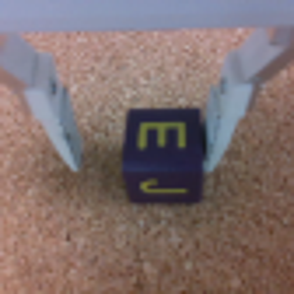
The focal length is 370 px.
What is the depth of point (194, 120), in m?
0.18
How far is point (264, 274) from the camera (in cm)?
16.4
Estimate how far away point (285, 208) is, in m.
0.18
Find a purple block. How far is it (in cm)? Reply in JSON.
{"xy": [162, 155], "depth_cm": 16.9}
